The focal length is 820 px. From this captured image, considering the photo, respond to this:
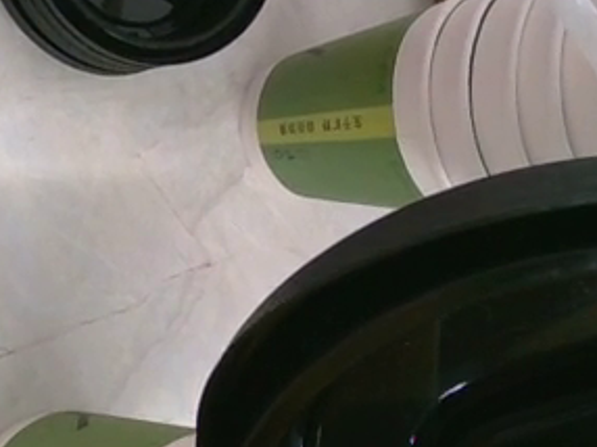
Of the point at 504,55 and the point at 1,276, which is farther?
the point at 1,276

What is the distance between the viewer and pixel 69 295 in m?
0.30

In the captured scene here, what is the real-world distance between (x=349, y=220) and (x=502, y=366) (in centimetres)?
31.6

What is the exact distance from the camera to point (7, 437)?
284 millimetres

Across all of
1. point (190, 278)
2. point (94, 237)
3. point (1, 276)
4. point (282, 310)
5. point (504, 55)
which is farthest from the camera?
point (190, 278)

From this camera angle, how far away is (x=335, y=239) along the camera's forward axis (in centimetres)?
40.8

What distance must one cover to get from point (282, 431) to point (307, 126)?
25.2cm

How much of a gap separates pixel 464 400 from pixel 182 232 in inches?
9.89

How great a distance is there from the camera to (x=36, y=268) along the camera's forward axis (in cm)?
29.5

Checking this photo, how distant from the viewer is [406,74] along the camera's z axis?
287 mm

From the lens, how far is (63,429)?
0.860 ft

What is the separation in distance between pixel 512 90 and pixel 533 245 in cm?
19.0

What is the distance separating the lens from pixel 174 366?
0.34 metres

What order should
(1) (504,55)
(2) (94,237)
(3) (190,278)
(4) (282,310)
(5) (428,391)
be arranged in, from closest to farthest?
(4) (282,310)
(5) (428,391)
(1) (504,55)
(2) (94,237)
(3) (190,278)

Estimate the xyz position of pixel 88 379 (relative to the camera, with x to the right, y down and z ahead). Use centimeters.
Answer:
(-8.1, 6.0, 31.1)

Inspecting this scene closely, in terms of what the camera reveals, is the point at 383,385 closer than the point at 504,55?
Yes

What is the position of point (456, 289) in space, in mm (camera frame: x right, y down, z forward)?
(14, 6, 76)

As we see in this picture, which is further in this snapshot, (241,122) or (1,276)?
(241,122)

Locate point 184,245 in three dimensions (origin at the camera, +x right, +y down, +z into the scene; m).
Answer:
(-0.048, 0.009, 0.344)

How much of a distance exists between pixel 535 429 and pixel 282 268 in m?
0.28

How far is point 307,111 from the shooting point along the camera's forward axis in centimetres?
32.8

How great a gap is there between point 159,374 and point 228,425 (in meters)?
0.26

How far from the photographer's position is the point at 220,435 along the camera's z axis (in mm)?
85
